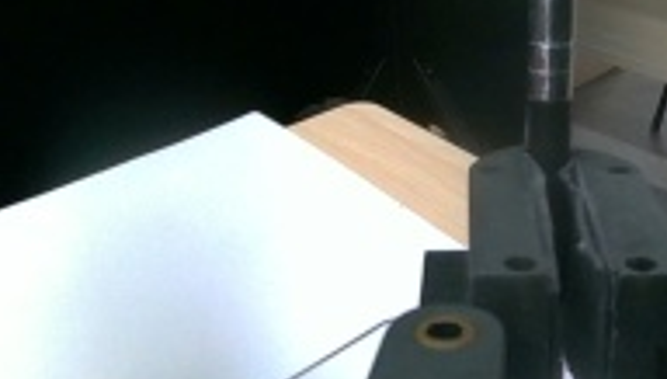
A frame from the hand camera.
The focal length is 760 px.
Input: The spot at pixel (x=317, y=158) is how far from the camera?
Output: 55.2 centimeters.
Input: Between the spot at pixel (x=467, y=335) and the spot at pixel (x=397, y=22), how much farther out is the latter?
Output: 108.2 centimeters.
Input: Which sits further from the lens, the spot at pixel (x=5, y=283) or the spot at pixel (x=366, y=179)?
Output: The spot at pixel (x=366, y=179).
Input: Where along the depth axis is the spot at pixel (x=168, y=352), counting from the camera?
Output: 40.7 centimeters.
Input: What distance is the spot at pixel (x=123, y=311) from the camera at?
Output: 44.1 centimeters.
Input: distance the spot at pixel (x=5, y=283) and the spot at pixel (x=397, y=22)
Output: 79.2 centimeters.
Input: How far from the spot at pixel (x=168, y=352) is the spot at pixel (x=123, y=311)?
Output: 4.8 centimeters.
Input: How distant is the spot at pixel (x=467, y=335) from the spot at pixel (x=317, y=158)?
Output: 48.4 centimeters.
